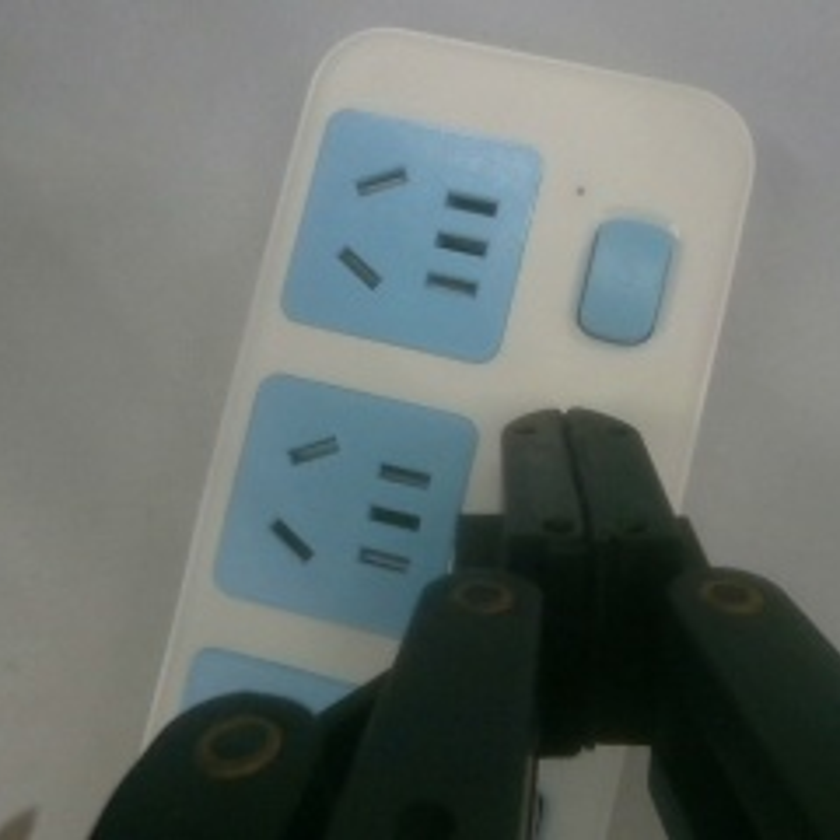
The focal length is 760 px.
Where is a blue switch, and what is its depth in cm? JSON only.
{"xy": [628, 257], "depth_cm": 10.6}
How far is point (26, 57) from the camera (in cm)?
15.1
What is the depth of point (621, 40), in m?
0.146
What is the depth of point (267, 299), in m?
0.117
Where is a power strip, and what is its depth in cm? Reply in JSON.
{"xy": [498, 267], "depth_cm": 11.1}
